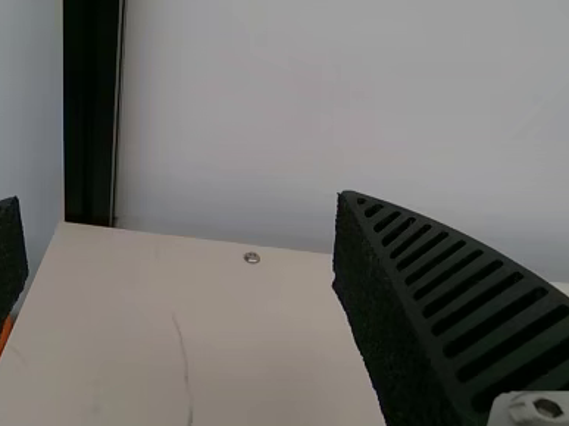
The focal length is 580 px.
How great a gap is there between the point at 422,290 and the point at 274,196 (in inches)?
17.54

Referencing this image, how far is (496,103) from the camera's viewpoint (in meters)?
0.515

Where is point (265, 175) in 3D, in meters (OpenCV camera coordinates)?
(-0.018, -0.034, 0.529)

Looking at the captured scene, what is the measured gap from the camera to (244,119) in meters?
0.497

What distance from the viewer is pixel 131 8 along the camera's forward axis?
435mm

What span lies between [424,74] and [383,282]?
42.0 centimetres

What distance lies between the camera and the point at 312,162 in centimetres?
52.7

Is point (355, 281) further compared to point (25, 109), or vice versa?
point (25, 109)

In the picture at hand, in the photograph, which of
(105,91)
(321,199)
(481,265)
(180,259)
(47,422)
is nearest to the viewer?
(481,265)

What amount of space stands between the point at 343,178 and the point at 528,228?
0.197 meters

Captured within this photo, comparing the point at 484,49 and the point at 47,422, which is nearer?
the point at 47,422

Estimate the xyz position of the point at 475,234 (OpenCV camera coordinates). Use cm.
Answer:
(18.6, 2.1, 58.7)

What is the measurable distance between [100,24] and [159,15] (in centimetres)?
5.7

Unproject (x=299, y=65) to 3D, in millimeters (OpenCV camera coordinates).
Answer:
(11, -122, 476)

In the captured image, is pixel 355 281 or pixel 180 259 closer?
pixel 355 281

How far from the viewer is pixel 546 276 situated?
620 millimetres

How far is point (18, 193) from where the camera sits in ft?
1.675

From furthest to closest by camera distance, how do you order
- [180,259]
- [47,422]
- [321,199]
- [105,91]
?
[321,199], [180,259], [105,91], [47,422]

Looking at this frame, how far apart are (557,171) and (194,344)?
0.375 m

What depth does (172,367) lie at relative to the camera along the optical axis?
383mm

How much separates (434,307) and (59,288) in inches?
14.88

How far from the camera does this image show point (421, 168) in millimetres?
541

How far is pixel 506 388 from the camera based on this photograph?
0.080 metres
